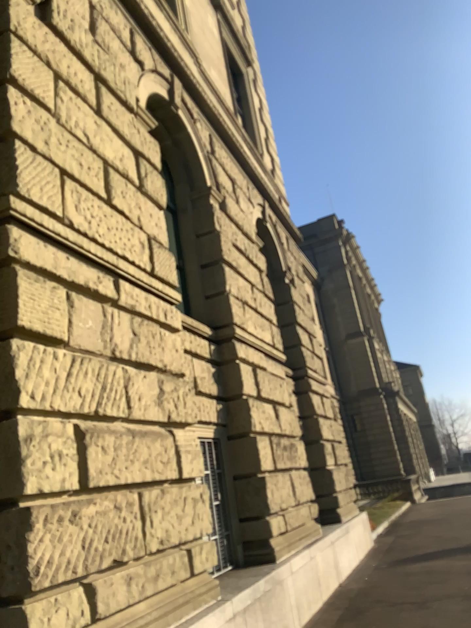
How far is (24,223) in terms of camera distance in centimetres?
358

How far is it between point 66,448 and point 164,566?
140 cm

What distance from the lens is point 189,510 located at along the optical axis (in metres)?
4.69

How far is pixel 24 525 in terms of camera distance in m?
2.94

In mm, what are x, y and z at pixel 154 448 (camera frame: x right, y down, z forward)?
(-680, 1206, 4383)

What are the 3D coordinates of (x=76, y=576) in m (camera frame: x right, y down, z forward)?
(-0.96, 1.63, 3.12)

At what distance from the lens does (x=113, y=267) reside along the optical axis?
4590 millimetres

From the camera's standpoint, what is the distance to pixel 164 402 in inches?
187

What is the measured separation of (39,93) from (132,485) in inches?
130

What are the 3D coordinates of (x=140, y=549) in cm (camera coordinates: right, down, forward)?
(-69, 177, 376)

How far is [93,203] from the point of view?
457 cm

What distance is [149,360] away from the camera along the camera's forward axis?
473cm

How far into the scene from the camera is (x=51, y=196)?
398 cm

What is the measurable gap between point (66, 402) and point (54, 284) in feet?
2.82

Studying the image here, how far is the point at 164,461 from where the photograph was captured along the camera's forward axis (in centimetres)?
450
